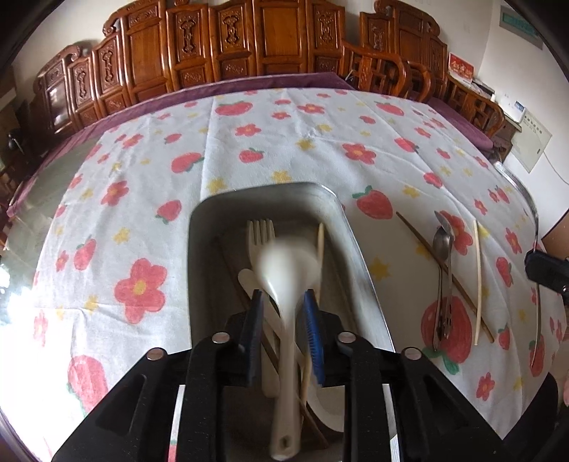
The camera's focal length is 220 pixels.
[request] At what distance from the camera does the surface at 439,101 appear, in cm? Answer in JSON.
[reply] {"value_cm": 89.2}
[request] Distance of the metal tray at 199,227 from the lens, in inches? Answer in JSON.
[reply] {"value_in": 6.7}
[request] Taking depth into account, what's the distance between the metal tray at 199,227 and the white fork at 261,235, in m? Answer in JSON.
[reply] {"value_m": 0.056}
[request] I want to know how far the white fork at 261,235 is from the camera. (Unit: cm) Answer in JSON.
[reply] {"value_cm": 19.7}
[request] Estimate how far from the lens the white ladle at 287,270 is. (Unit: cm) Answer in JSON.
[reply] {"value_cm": 17.2}
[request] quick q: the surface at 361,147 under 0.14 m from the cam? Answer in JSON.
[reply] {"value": false}
